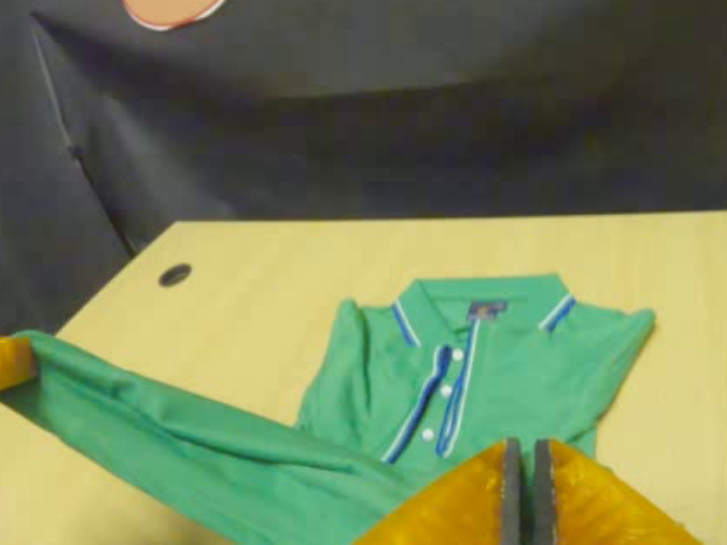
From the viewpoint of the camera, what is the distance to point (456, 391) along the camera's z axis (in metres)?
0.414

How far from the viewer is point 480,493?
0.118 m

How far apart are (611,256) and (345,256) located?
11.98 inches

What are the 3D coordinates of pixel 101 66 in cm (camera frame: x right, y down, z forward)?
(-51.4, -39.0, 87.8)

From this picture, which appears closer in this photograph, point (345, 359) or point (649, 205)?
point (345, 359)

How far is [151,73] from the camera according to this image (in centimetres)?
82.1

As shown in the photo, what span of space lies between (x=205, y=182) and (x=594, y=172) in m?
0.664

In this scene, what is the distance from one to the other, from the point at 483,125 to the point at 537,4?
0.582 ft

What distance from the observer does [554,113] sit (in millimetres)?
553

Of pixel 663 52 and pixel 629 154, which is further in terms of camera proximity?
pixel 629 154

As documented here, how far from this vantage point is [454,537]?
3.97 inches

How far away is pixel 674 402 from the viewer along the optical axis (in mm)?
344

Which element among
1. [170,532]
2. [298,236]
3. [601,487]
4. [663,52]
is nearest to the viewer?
[601,487]

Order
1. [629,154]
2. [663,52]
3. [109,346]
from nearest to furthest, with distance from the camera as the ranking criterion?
1. [663,52]
2. [629,154]
3. [109,346]

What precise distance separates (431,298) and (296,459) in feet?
0.782

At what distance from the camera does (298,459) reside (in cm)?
36.6

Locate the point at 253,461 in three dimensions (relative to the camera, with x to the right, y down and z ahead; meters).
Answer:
(-0.087, 0.152, 0.375)

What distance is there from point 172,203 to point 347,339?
677 millimetres

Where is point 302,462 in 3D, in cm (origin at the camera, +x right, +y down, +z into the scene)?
(-5.0, 14.8, 36.7)

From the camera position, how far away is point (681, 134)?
0.492 m

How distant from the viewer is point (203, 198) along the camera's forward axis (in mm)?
991

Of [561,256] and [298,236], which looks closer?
[561,256]

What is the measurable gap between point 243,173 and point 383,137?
0.294 meters
